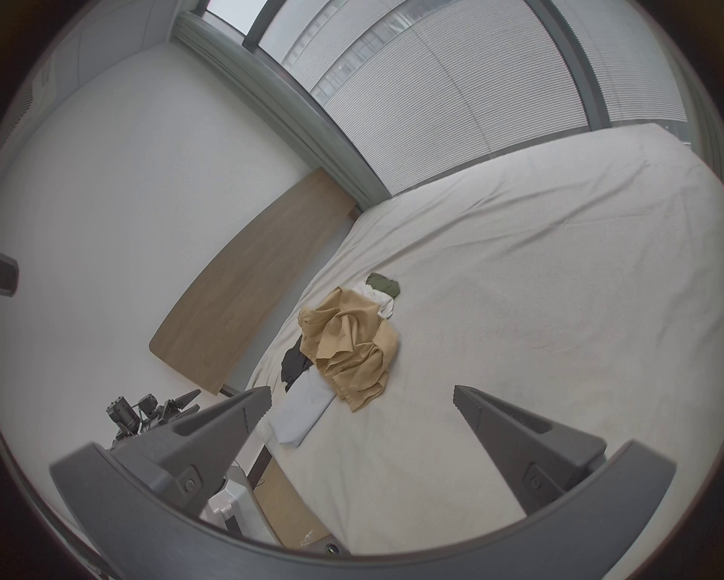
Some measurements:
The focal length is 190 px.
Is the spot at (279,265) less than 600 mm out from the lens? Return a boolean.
False
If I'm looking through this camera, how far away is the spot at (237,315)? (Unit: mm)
It's roughly 852 mm from the lens.
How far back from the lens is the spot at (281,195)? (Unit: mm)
1062 mm.
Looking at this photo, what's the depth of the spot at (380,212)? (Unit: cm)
Roughly 118.5 cm.
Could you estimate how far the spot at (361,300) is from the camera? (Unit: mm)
Estimated at 509 mm.
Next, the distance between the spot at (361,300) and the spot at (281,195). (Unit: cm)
Roughly 95.0 cm.
